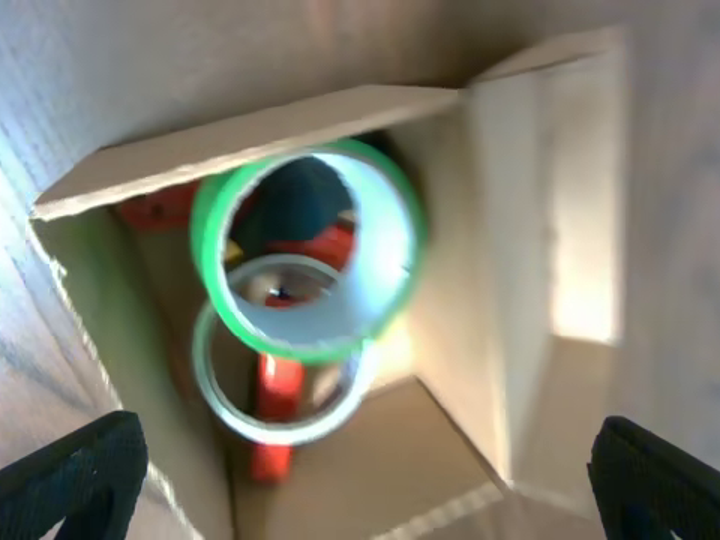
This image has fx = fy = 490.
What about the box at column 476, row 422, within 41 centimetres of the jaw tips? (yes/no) Yes
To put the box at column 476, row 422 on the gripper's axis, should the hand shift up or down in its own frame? Down
